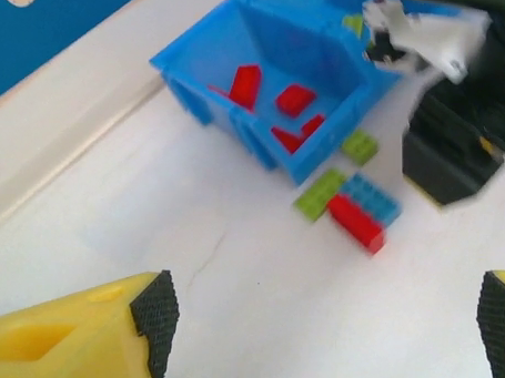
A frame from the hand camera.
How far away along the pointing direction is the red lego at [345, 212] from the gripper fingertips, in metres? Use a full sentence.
Only counting the approach direction, the red lego at [345, 212] is forward of the fingertip plane by 0.292 m.
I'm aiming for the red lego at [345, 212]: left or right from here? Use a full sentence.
In this image, the red lego at [345, 212] sits on the gripper's right.
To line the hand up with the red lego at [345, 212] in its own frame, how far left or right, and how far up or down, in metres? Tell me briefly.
It's 0.024 m right and 0.192 m down.
